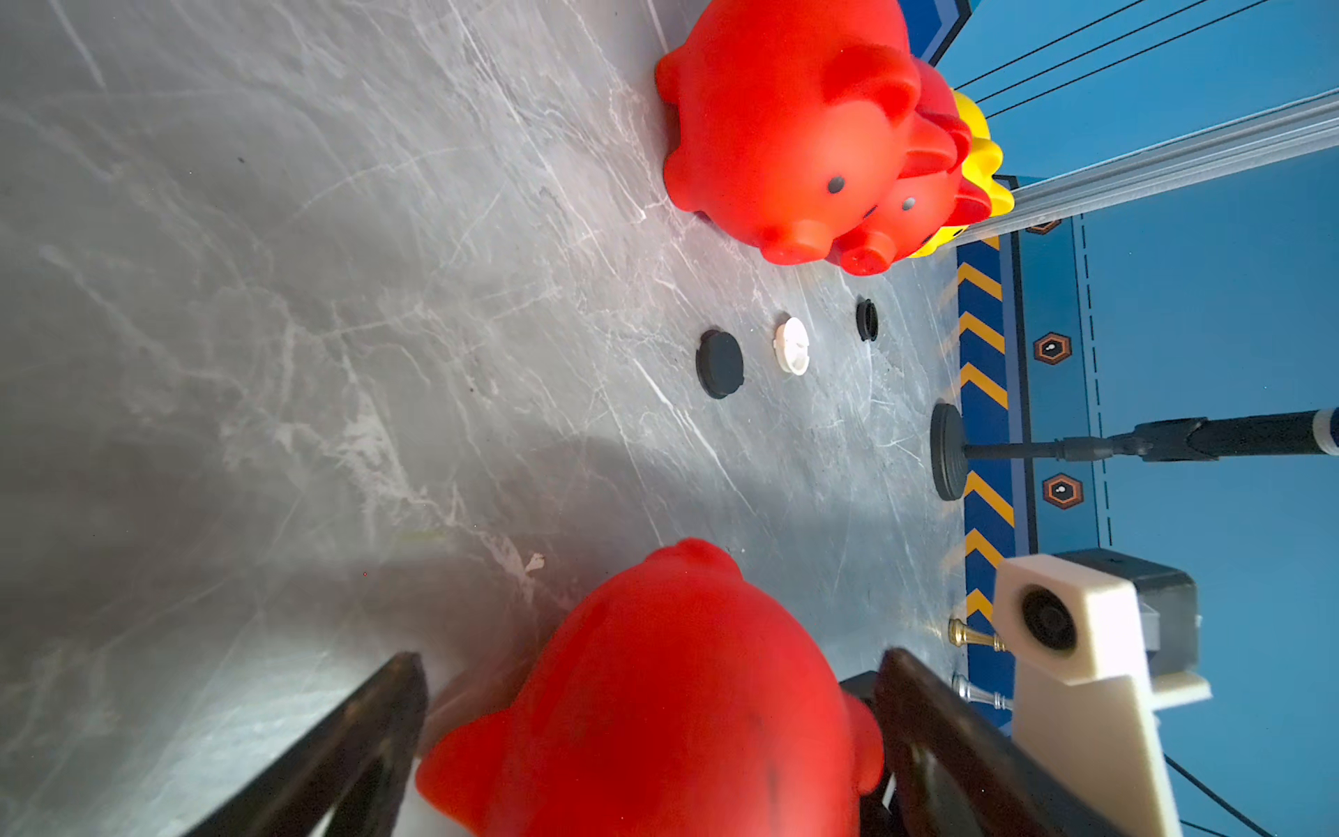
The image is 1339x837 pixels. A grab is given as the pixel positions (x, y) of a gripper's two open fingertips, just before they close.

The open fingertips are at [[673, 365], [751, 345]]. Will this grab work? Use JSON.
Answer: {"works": true}

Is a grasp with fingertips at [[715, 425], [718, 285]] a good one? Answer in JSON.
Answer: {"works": false, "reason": "blocked"}

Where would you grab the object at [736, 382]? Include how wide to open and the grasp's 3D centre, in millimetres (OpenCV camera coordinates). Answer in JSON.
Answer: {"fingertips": [[677, 333], [752, 382]], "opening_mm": 69, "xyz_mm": [34, -26, 257]}

